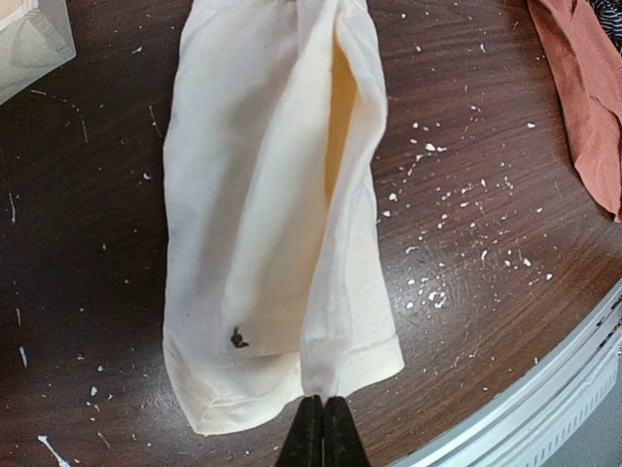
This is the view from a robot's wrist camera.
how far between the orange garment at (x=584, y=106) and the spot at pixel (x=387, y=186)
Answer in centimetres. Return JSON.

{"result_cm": 20.5}

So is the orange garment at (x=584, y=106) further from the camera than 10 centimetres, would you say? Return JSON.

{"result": true}

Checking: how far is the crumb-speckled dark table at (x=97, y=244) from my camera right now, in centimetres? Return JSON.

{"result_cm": 13.3}

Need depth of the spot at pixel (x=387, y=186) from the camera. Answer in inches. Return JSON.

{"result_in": 6.7}

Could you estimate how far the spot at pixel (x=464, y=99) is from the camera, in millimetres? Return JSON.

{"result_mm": 184}

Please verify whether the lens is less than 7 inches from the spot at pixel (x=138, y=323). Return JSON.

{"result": true}

